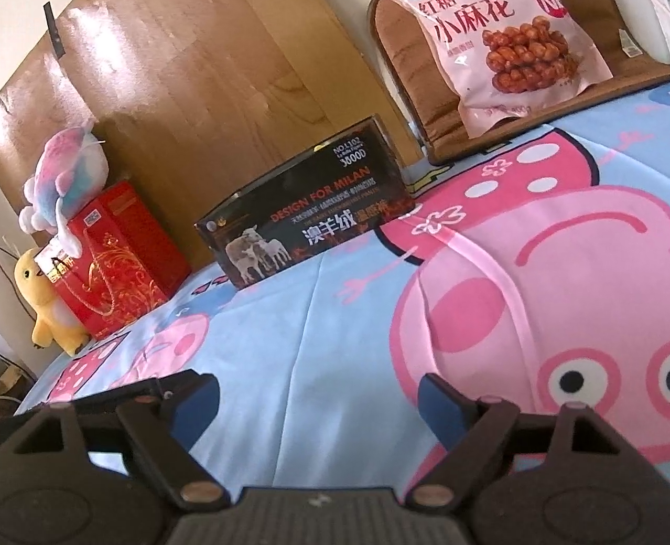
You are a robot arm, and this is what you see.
What's the depth to the point at 333,132?
Options: 107 centimeters | 52 centimeters
=> 52 centimeters
Checking: how far is the point at 320,30 from the point at 5,289?
Options: 212 centimeters | 86 centimeters | 135 centimeters
=> 86 centimeters
Okay, the point at 53,33 versus the point at 396,244: which one's closer to the camera?
Options: the point at 396,244 | the point at 53,33
=> the point at 396,244
What distance separates the point at 317,248 from the camera?
Options: 22 centimeters | 13 centimeters | 8 centimeters | 36 centimeters
=> 36 centimeters
distance camera the point at 320,30
Options: 73 centimeters | 43 centimeters
=> 43 centimeters
From where this photo was taken, how far away is the point at 119,298?
Options: 365 centimeters | 55 centimeters | 194 centimeters | 103 centimeters
=> 55 centimeters
